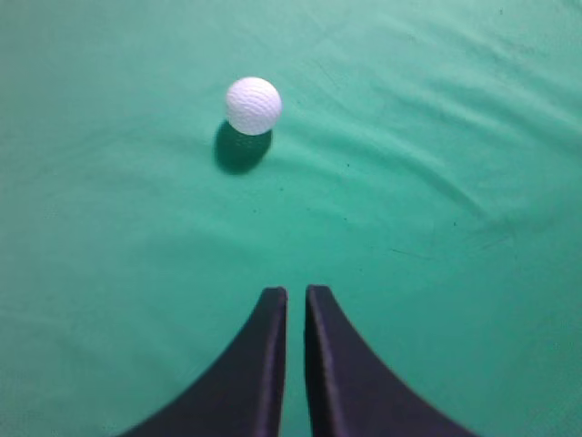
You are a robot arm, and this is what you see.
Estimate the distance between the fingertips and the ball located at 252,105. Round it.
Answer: 21 centimetres
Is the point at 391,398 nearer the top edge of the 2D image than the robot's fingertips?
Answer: no
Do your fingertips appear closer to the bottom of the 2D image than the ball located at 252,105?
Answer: yes
